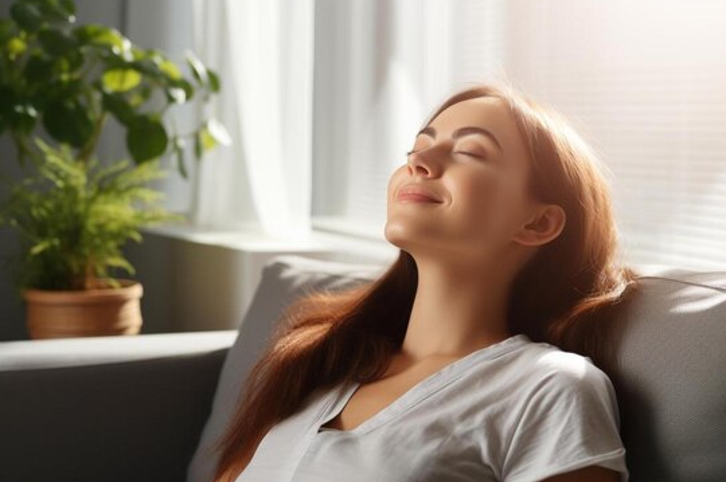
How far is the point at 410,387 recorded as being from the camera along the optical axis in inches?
57.1

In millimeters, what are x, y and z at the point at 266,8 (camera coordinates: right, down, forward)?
(-280, -677, 3530)

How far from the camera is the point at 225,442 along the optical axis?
5.37ft

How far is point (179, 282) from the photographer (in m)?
3.84

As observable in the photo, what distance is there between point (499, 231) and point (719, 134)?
2.33 feet

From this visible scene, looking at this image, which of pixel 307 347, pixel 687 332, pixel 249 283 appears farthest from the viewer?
pixel 249 283

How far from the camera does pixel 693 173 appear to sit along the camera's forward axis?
206 cm

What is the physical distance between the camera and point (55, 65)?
3.26 metres

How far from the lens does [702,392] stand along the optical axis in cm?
126

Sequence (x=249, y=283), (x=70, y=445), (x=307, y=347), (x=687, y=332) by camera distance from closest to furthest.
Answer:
(x=687, y=332), (x=307, y=347), (x=70, y=445), (x=249, y=283)

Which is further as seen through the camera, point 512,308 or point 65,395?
point 65,395

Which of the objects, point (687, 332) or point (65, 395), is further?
point (65, 395)

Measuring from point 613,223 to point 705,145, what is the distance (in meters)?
0.64

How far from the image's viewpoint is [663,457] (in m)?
1.28

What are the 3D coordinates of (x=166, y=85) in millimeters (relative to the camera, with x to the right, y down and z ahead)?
(-552, -437, 3397)

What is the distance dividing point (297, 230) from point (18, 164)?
1291 millimetres

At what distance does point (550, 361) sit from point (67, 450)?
1.01 m

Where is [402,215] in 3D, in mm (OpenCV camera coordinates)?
(48, -31, 1457)

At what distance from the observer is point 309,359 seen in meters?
1.59

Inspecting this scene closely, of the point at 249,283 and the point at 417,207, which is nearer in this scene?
the point at 417,207

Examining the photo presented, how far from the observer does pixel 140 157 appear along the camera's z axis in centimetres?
332

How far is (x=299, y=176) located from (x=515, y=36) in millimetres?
1044

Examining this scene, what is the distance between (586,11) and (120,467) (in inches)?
47.0
